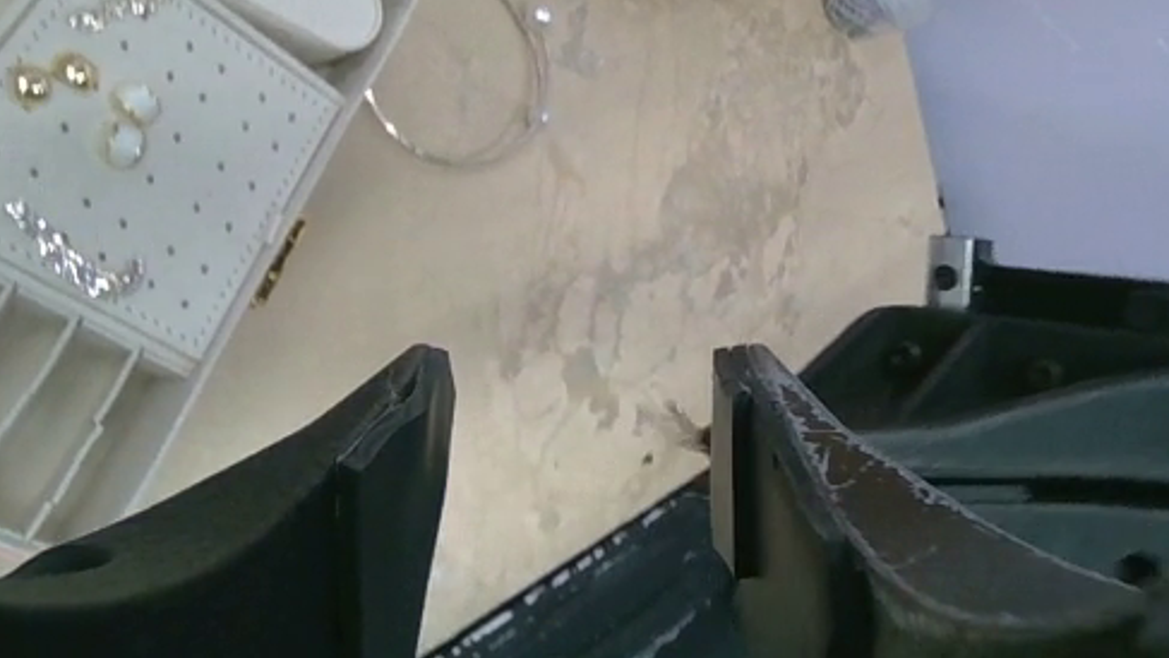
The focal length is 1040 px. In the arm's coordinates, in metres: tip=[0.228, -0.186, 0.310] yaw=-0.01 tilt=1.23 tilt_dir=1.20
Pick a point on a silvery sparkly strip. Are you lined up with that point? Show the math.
Silvery sparkly strip: pixel (70, 265)
Spot straight below the gripper: (88, 406)
Offset right in the picture ≈ -0.011 m
Offset up in the picture ≈ 0.040 m
Picture right, in the arm's axes = (cos(yaw), sin(yaw)) = (cos(-0.01), sin(-0.01)) = (1.000, -0.010)
Picture up, in the arm's axes = (-sin(yaw), cos(yaw)) = (0.010, 1.000)
Move = offset right × picture right + offset up × picture up = -0.011 × (1.000, -0.010) + 0.040 × (0.010, 1.000) = (-0.011, 0.040) m
New position = tip + move = (0.228, -0.186) + (-0.011, 0.040) = (0.217, -0.146) m
Length of the move = √((-0.011)² + 0.040²) = 0.041 m
Lined up (within 0.02 m)? 0.041 ≥ 0.02, so no
